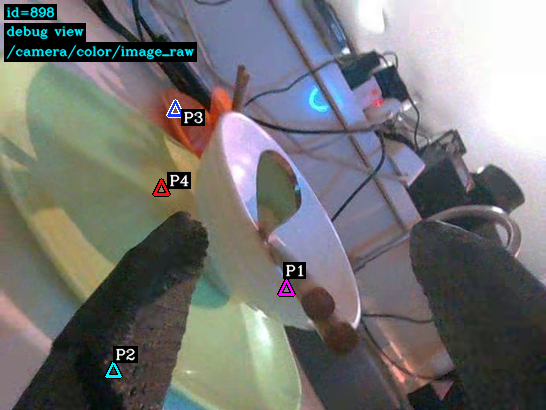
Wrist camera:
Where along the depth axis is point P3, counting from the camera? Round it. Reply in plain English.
Somewhere near 0.36 m.
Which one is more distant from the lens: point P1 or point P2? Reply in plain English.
Point P1 is the more distant one.
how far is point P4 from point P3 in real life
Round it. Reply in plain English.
Somewhere around 0.15 m.
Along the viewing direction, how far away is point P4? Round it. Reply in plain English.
I'd estimate 0.24 m.
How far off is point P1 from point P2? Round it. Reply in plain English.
Looks like 0.12 m.
